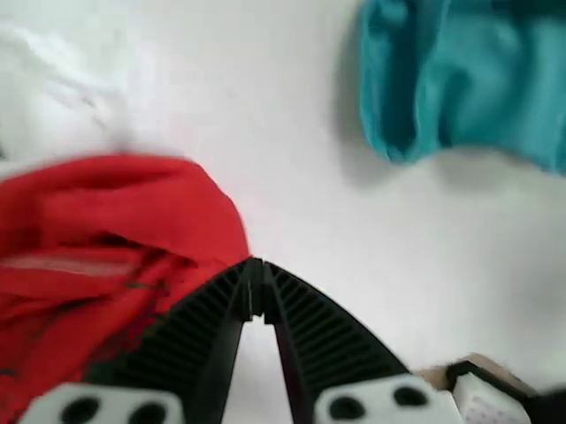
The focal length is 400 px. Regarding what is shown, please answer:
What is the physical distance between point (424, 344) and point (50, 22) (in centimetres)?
28.4

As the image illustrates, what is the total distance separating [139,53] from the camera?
208 millimetres

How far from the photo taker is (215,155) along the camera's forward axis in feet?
0.731

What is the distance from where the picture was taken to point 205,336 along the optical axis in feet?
0.312

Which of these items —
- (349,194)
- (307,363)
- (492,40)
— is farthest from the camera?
(349,194)

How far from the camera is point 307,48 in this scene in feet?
0.666

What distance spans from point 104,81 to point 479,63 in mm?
189

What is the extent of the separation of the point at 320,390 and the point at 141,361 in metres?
0.039

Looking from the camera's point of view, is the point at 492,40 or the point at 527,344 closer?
the point at 492,40

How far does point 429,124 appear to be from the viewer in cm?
19.3

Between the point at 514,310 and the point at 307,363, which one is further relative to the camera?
the point at 514,310

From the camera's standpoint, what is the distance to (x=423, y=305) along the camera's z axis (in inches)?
9.72

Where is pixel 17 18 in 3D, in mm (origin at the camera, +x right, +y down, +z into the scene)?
(-139, -100, 207)

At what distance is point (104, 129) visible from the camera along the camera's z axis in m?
0.222

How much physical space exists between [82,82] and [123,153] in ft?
0.137

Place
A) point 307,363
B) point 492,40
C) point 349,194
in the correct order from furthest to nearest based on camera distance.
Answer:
1. point 349,194
2. point 492,40
3. point 307,363

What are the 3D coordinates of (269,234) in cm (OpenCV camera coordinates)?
(-0.8, 1.5, 23.7)

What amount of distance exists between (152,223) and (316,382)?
0.125 metres

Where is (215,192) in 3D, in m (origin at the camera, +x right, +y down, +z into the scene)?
(-0.036, -0.010, 0.211)

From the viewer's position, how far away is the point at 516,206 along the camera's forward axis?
0.224m

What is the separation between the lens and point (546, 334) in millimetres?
250

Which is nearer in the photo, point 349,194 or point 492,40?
point 492,40

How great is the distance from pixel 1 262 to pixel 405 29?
0.224 meters
